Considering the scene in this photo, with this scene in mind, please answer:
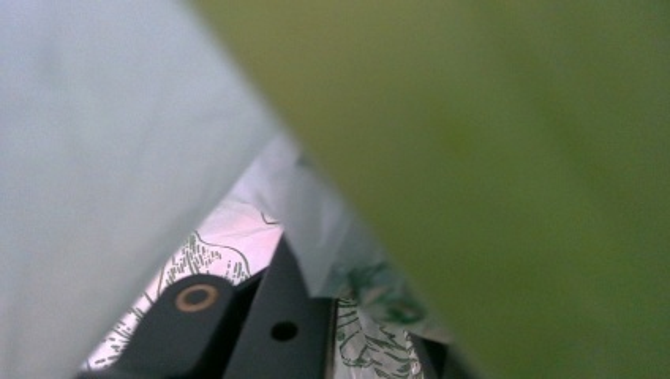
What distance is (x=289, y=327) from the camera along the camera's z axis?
54 mm
